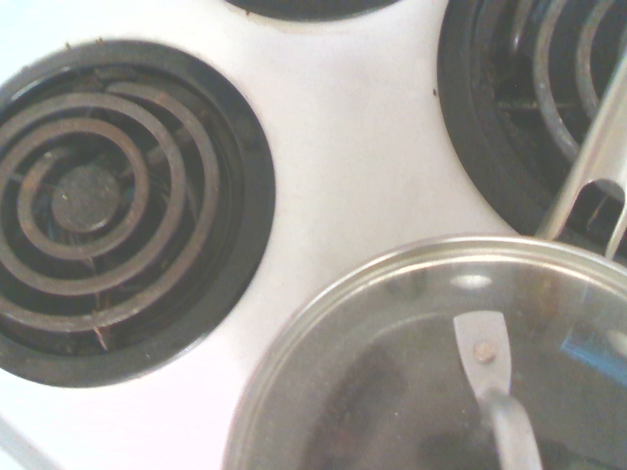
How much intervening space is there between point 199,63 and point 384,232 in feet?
0.47

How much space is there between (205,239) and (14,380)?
11.7 cm

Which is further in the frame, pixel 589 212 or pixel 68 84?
pixel 68 84

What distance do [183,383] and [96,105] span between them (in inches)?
6.28

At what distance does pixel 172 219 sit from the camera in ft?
1.00

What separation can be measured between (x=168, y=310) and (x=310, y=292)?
7.1cm

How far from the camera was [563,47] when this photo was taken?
31.4 centimetres

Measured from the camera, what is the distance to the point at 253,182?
314 mm

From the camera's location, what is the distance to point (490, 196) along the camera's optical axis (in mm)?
299

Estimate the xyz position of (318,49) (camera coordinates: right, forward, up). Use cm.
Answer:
(0.2, 33.5, 10.1)

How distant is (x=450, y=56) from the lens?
0.32 m

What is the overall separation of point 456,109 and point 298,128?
84 millimetres

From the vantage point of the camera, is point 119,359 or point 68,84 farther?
point 68,84

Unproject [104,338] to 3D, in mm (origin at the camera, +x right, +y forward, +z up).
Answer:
(-104, 295, -54)

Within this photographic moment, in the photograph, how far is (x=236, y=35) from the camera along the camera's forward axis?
0.34 meters

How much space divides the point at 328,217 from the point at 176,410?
12.0 centimetres

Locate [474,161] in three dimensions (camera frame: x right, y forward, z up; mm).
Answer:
(82, 305, 35)

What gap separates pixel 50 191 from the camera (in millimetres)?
322

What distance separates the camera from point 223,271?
301 millimetres

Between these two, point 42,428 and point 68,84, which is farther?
point 68,84

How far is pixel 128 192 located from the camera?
0.32 m
